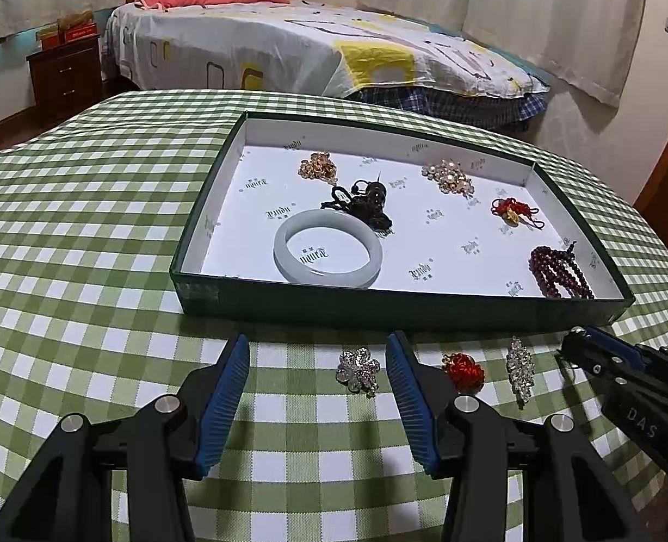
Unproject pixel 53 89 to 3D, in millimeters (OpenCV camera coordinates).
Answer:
(-1603, -1025, 1193)

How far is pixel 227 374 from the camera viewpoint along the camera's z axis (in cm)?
9.5

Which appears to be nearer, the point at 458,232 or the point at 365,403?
the point at 365,403

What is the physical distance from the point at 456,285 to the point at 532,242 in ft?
0.398

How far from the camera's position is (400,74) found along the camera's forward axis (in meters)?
0.589

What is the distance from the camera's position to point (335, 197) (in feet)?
0.823

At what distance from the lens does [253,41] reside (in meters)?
0.587

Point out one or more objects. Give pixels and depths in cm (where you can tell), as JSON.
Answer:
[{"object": "bed", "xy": [291, 42], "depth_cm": 52.2}, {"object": "white jade bangle", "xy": [328, 254]}, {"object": "black pendant", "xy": [365, 202], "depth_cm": 24.1}, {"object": "red knot charm", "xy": [464, 370], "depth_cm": 15.8}, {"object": "silver flower brooch", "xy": [359, 370], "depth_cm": 15.9}, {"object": "green checked cloth", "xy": [45, 231], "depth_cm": 18.8}]

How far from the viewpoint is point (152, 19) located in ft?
3.103

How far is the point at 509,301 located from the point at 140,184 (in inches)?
11.35

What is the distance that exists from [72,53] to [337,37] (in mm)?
1775

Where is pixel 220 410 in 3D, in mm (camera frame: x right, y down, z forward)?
(-31, 39, 84)

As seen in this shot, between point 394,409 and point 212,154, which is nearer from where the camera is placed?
point 394,409

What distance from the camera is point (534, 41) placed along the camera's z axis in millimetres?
1125

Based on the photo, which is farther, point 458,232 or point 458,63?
point 458,63

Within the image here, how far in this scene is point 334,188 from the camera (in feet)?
0.891

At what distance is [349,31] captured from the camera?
63.6cm

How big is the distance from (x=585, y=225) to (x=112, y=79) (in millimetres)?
2501
